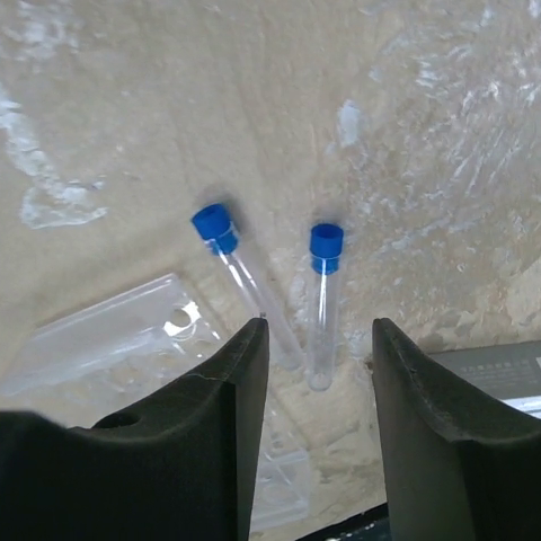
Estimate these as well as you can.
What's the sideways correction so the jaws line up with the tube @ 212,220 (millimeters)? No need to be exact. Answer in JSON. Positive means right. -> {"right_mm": -40}
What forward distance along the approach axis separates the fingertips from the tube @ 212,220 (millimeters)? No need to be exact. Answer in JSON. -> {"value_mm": 47}
